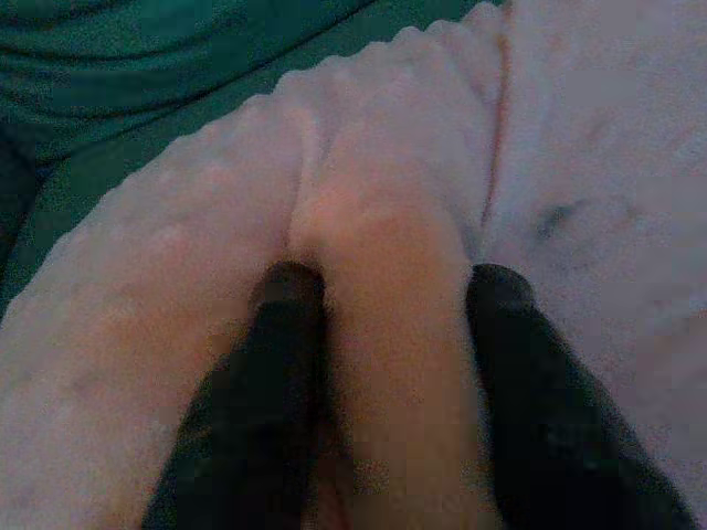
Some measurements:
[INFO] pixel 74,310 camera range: 0.096 meters
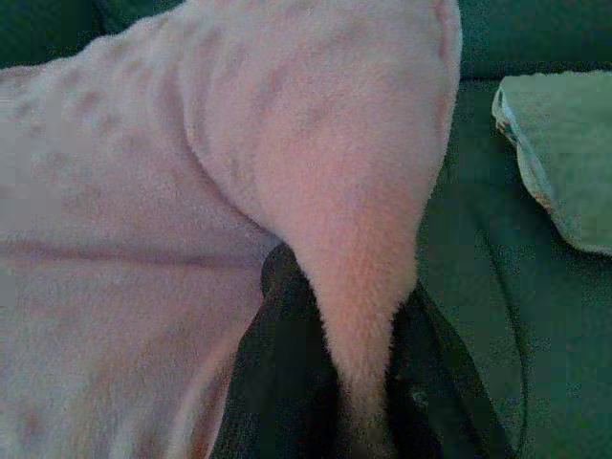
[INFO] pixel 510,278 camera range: 0.243 meters
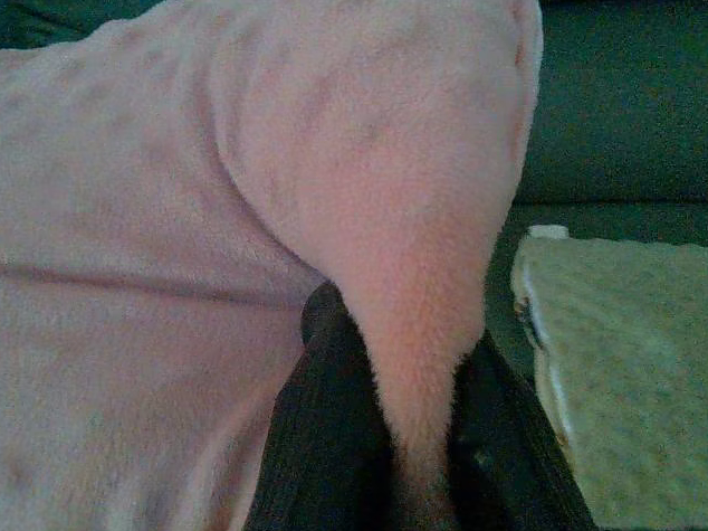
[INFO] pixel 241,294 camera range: 0.103 meters
